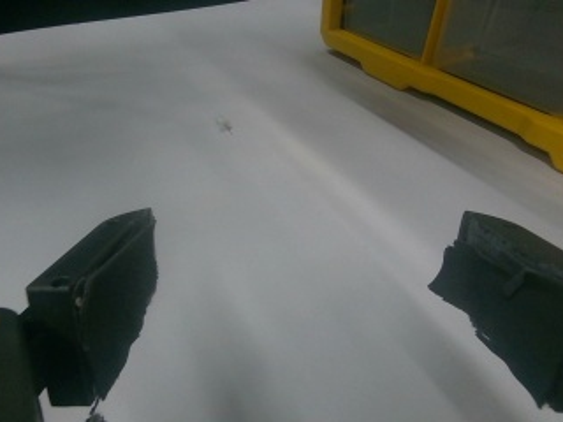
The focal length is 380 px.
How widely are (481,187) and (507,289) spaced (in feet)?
0.614

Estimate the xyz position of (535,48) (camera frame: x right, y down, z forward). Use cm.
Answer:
(16.4, -10.5, 25.2)

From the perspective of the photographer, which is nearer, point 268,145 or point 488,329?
point 488,329

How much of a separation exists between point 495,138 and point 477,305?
0.243m

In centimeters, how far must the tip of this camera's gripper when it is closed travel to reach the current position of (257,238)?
9.6

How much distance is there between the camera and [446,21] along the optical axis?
0.981ft

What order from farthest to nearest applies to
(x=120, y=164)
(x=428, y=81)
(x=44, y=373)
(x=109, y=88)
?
(x=109, y=88) > (x=428, y=81) > (x=120, y=164) > (x=44, y=373)

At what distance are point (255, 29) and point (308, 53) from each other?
0.111 m

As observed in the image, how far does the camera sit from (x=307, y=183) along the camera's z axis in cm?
24.2

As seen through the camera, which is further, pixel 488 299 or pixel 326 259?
pixel 326 259

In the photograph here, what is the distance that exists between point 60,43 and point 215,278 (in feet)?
1.418

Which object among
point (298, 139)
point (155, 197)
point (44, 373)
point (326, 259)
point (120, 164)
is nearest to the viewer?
point (44, 373)

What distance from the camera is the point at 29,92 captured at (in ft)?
1.145

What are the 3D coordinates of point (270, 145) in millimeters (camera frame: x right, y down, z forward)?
(-9, -48, 277)

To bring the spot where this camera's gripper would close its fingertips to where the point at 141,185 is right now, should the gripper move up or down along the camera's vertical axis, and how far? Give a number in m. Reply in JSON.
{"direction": "up", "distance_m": 0.023}

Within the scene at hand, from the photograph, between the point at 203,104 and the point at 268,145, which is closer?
the point at 268,145

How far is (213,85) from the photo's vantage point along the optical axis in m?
0.356

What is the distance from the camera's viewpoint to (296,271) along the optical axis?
189 mm

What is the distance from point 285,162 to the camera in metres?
0.260

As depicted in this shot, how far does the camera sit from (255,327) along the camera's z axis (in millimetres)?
166

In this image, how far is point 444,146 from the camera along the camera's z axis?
0.275 metres

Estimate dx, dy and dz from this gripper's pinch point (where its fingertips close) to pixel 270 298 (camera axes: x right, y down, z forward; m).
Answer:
(-0.009, 0.034, 0.065)

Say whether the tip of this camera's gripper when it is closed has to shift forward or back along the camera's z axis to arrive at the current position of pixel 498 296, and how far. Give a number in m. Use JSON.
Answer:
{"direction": "back", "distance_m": 0.037}

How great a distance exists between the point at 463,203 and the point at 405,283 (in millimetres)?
77

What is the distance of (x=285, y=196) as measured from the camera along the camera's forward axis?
23.3cm

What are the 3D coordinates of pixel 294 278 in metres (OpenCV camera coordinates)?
(0.006, 0.033, 0.186)

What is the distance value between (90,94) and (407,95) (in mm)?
286
